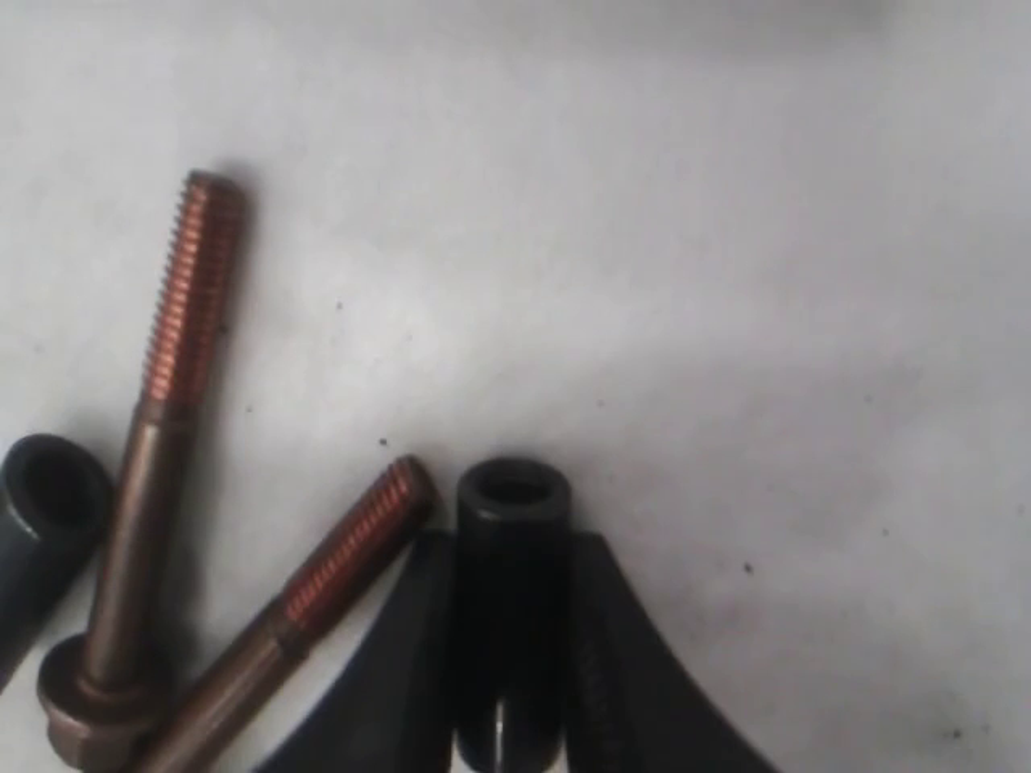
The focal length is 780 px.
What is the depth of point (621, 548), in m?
0.12
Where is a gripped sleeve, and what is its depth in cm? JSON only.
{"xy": [514, 611], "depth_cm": 9.6}
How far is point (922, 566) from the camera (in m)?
0.12
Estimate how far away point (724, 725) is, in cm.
7.7
